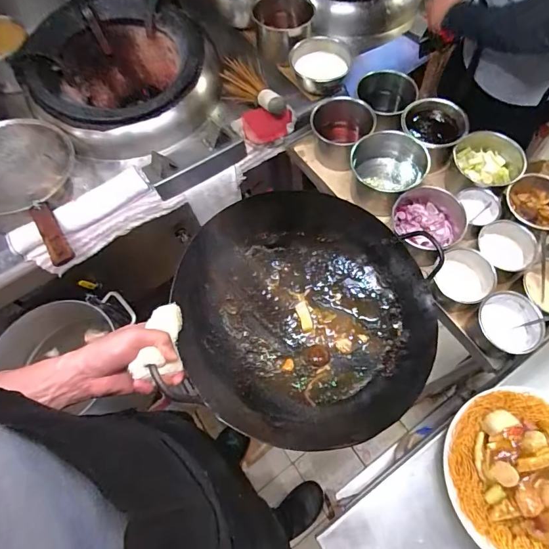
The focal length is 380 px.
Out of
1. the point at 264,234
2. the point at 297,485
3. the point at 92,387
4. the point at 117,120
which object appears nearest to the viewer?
the point at 92,387

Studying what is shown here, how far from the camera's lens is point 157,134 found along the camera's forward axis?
41.52 inches

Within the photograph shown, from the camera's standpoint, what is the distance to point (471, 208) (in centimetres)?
83.3

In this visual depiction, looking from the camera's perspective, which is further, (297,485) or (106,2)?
(297,485)

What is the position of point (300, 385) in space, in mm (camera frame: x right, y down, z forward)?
(45, 187, 642)

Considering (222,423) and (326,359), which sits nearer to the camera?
(222,423)

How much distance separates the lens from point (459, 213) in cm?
83.6

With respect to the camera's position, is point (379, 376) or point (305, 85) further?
point (305, 85)

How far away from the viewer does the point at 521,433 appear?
21.49 inches

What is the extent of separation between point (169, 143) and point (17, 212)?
402 millimetres

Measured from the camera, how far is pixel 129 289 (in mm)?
1117

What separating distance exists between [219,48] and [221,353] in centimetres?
98.1

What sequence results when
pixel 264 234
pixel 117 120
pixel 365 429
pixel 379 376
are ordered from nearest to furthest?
pixel 365 429 < pixel 379 376 < pixel 264 234 < pixel 117 120

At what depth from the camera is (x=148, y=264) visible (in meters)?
1.102

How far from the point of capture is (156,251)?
108.4cm

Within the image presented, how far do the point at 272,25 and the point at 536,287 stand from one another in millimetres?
953

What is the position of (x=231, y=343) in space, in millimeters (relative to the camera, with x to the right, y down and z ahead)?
(-70, 116, 644)

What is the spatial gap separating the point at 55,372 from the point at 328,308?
0.447 m

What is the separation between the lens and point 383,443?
132.7 centimetres

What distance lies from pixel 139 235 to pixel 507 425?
921 millimetres

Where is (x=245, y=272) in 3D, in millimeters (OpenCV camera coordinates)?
(-50, -4, 703)

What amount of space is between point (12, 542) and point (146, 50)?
1.306m

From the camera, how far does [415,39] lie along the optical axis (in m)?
1.076
